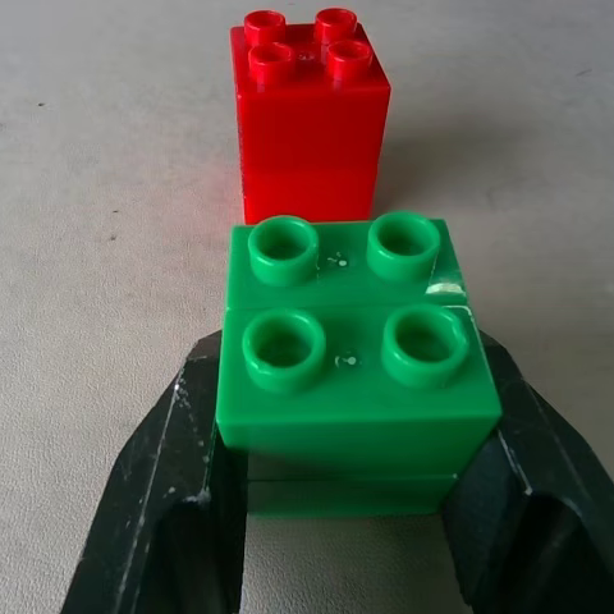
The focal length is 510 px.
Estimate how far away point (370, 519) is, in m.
0.083
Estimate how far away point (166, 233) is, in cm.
13.5
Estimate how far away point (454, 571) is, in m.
0.077
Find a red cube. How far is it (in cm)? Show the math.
Pixel: (308, 115)
Endpoints: (237, 118), (386, 112)
Size in pixels = √((386 - 237)² + (118 - 112)²) = 149 px
True size ≈ 3.2 cm
Distance = focal length × true size / size in pixels = 510 × 3.2 / 149 = 11.0 cm
